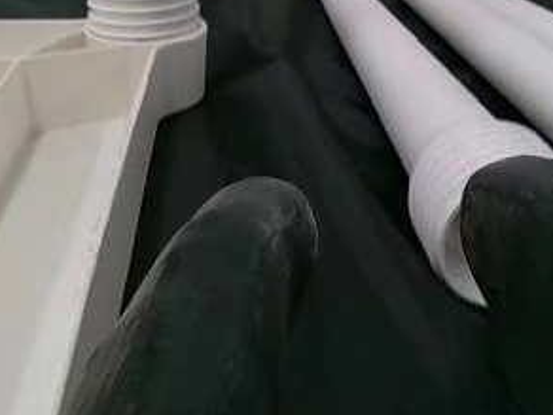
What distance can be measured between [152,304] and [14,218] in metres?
0.208

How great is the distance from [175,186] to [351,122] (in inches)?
3.62

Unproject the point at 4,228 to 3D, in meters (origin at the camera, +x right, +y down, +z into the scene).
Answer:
(-0.088, 0.006, 0.258)

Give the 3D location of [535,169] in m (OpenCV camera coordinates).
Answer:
(0.032, -0.005, 0.091)

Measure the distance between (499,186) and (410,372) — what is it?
10.3 cm

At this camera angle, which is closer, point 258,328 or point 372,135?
point 258,328

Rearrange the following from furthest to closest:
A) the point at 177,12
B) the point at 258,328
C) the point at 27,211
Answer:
1. the point at 177,12
2. the point at 27,211
3. the point at 258,328

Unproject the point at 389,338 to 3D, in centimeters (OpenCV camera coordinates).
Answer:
(2.9, 3.3, 19.7)

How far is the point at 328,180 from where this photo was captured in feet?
0.902

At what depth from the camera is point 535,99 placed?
31.1 cm

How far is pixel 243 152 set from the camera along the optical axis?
307 mm

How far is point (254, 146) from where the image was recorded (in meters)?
0.311

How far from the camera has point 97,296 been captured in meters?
0.193

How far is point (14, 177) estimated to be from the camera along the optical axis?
0.289m

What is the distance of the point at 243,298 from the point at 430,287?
157mm

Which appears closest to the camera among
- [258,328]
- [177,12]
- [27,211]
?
[258,328]

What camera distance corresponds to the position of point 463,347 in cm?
19.4

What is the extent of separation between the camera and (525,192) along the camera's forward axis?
0.085 metres

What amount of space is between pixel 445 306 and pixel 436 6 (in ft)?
0.898

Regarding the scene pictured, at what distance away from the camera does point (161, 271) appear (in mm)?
75

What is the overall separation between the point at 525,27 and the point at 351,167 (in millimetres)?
151

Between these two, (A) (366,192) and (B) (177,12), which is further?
(B) (177,12)
